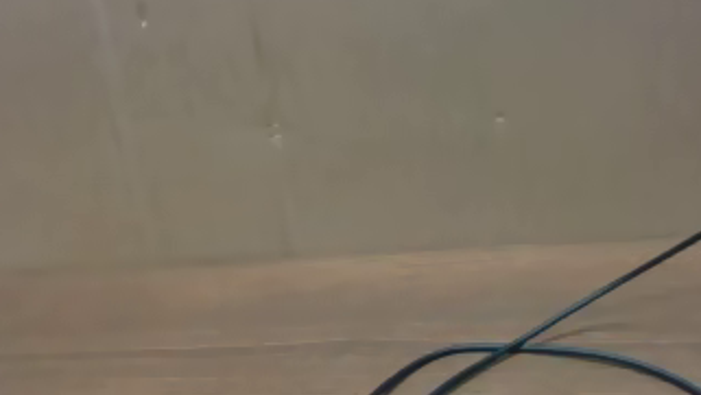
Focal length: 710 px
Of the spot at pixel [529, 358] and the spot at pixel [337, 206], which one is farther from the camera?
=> spot at pixel [337, 206]
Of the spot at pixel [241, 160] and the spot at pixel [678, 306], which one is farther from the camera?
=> spot at pixel [241, 160]
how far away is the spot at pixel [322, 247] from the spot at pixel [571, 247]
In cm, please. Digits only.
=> 22.1
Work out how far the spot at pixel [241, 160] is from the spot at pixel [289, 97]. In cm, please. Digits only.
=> 7.4
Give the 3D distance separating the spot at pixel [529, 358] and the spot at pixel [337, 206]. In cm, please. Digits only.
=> 24.7
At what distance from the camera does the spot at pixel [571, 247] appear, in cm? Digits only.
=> 60.2
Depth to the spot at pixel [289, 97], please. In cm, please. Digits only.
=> 61.9
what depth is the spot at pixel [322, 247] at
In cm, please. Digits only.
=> 65.7
